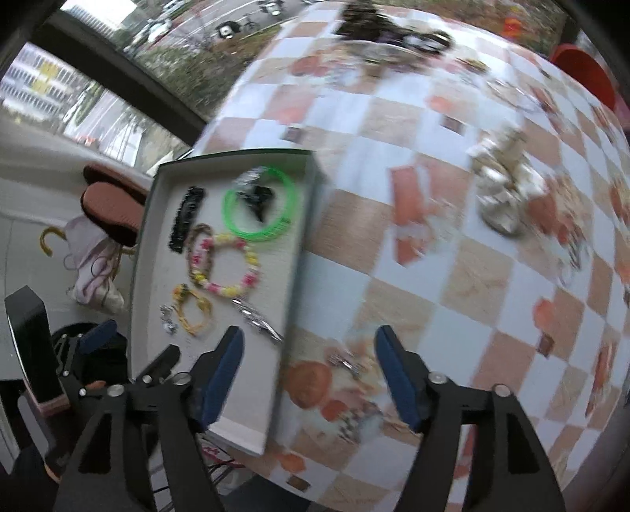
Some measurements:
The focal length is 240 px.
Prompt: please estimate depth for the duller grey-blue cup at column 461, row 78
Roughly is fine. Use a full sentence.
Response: I'd need a view that shows the duller grey-blue cup, and this one doesn't.

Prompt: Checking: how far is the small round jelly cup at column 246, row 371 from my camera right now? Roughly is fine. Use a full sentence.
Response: The camera can't see the small round jelly cup from here.

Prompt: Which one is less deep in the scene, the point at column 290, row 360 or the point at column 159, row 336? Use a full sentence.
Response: Of the point at column 159, row 336 and the point at column 290, row 360, the one nearer the lens is the point at column 290, row 360.

